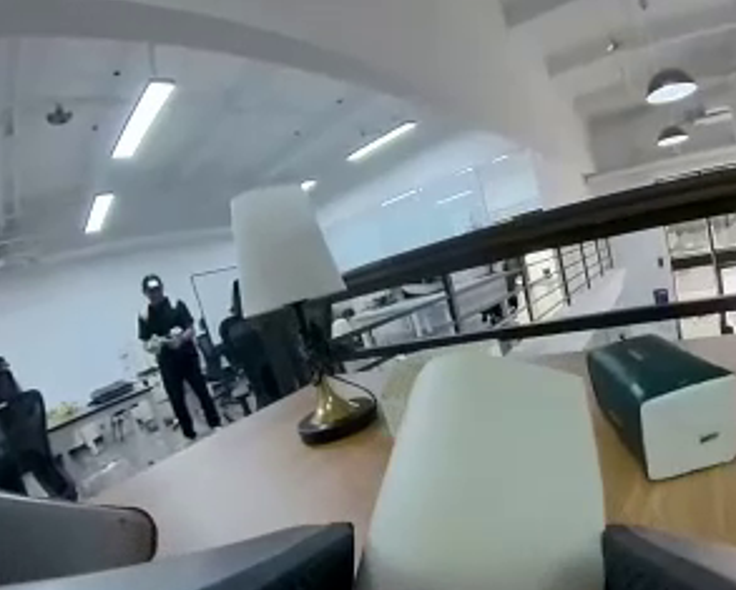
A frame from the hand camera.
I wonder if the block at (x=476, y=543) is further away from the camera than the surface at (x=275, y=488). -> No
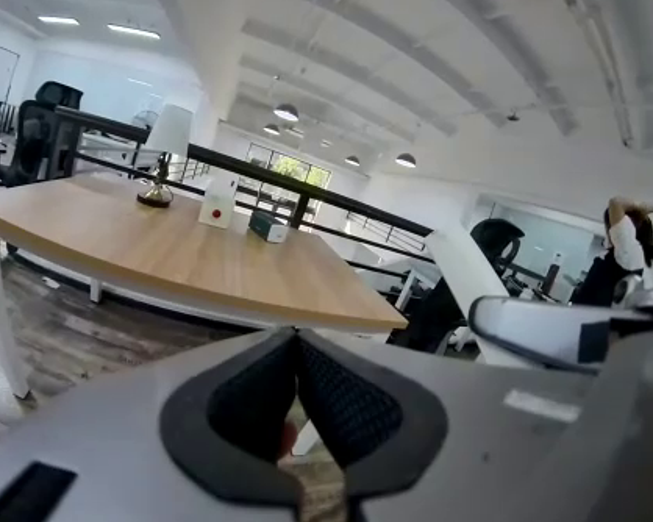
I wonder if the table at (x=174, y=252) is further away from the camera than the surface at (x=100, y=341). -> No
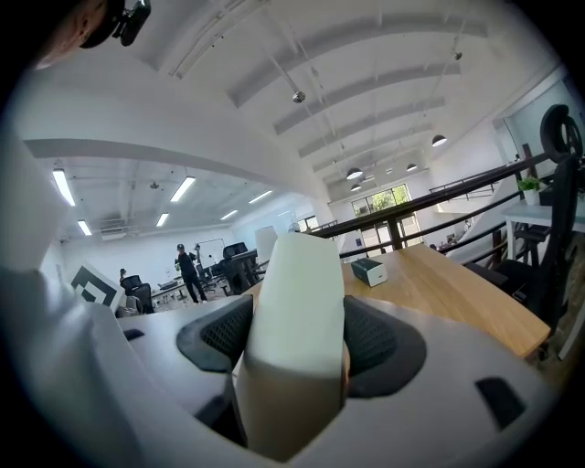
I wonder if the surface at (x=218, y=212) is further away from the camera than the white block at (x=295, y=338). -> Yes
